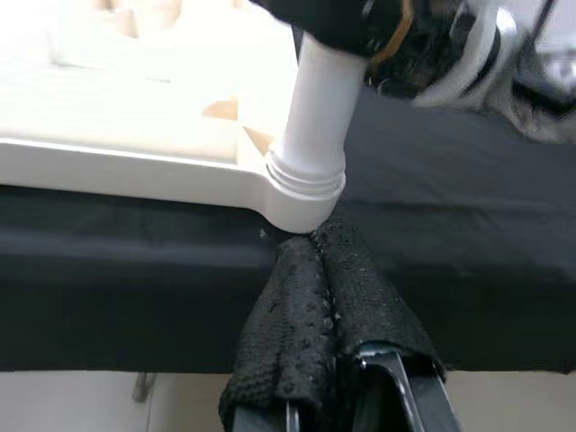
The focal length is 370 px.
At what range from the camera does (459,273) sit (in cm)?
22.9

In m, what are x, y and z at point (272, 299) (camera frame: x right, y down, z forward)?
(-0.003, 0.016, 0.068)

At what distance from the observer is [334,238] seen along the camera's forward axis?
3.36 inches

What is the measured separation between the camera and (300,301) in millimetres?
65

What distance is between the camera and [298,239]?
8.8 cm

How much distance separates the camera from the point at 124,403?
823mm

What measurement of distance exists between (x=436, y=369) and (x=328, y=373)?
19 millimetres

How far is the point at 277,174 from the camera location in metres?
0.19

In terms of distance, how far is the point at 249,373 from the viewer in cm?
5.7

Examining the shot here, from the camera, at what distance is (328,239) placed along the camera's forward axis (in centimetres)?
8.6

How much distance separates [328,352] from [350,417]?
11 millimetres

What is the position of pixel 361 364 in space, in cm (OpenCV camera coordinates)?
(1.1, 2.2, 5.5)

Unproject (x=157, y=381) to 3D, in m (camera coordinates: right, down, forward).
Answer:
(-0.268, 0.333, 0.737)

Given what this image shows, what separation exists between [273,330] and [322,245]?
0.094 feet

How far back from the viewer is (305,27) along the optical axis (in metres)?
0.12
